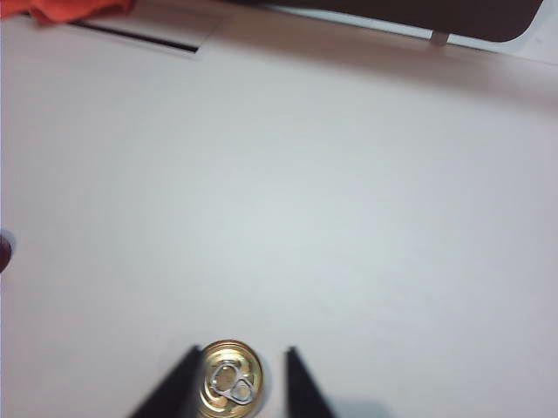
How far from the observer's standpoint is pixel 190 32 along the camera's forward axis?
1.936 feet

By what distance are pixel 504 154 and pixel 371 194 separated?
166 mm

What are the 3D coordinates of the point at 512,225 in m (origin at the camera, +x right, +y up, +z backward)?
(0.227, -0.018, -0.396)

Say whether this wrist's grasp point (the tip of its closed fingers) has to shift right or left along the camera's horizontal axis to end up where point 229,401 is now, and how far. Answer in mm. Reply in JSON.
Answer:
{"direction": "left", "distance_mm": 28}

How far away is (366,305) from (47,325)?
27.4 centimetres

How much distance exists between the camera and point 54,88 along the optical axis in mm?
518

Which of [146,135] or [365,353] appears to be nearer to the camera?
[365,353]

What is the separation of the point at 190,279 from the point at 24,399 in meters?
0.15

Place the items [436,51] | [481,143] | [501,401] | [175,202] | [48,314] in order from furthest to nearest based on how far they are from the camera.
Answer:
[436,51]
[481,143]
[175,202]
[48,314]
[501,401]

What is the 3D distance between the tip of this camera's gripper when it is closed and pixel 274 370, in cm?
24.1

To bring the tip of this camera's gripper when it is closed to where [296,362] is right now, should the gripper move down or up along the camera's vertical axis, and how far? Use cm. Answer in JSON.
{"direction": "down", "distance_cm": 8.8}

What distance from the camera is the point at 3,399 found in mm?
304

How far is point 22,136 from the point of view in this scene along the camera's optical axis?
46.9 centimetres

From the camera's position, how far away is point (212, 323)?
33.9cm

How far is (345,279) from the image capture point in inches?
14.30

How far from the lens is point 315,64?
547 millimetres

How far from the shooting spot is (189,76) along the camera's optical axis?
0.53 metres

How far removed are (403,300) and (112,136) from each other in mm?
368

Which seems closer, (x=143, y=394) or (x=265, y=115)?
(x=143, y=394)

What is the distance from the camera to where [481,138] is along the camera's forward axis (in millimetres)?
464

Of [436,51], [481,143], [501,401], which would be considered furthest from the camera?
[436,51]

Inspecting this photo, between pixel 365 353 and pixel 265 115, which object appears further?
pixel 265 115

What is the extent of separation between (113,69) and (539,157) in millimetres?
542

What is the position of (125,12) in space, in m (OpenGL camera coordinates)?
(-0.247, 0.305, -0.622)

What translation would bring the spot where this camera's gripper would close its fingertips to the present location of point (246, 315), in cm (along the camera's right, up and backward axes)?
(-2.4, -5.6, -24.8)

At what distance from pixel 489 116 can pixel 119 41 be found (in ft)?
1.69

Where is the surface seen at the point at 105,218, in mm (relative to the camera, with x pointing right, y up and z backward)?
(-180, -10, -401)
